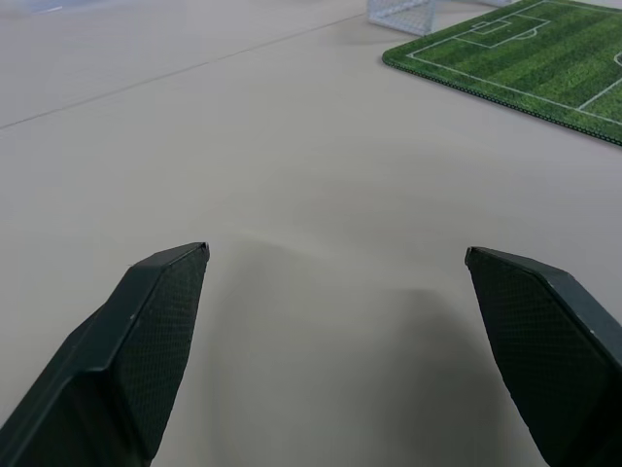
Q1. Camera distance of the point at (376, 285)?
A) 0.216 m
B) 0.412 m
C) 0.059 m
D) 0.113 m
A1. D

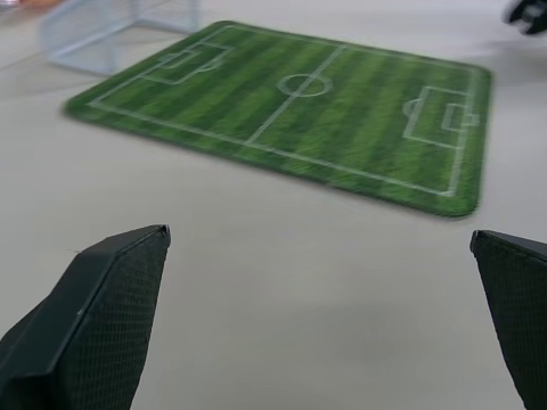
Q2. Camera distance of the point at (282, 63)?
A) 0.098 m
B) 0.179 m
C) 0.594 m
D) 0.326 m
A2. D

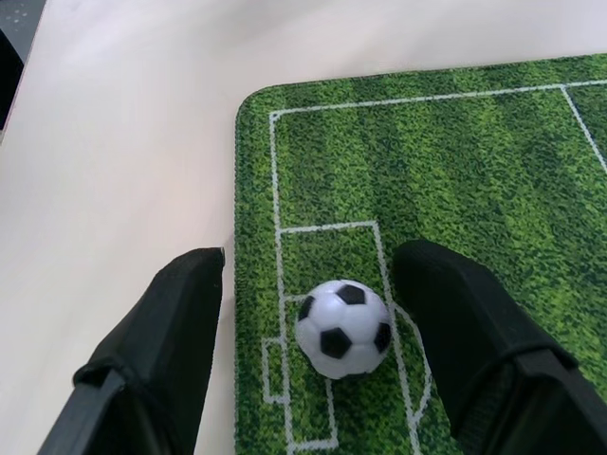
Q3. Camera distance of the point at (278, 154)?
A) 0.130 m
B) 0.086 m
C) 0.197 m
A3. A

